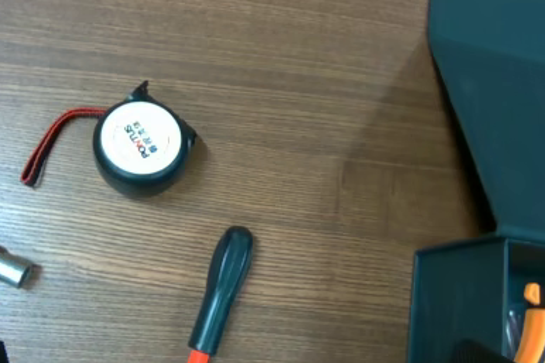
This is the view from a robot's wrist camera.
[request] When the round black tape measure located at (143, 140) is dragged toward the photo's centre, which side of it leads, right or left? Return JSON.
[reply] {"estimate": "right"}
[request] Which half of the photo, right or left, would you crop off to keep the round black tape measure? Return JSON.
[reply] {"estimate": "right"}
